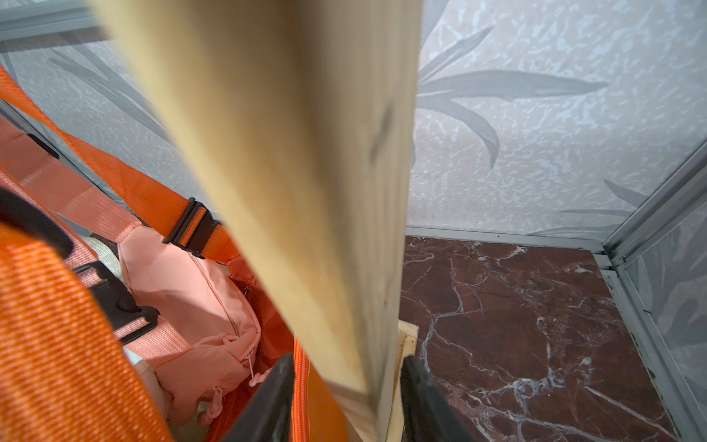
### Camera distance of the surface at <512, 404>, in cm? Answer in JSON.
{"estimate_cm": 31.9}

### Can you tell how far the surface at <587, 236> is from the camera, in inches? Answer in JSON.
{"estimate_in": 18.0}

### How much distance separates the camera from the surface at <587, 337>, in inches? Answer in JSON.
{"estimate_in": 13.9}

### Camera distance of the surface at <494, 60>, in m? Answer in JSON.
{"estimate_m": 0.306}

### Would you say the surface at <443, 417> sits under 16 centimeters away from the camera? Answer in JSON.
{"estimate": true}

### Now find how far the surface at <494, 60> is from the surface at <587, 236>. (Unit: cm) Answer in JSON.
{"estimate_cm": 36.9}

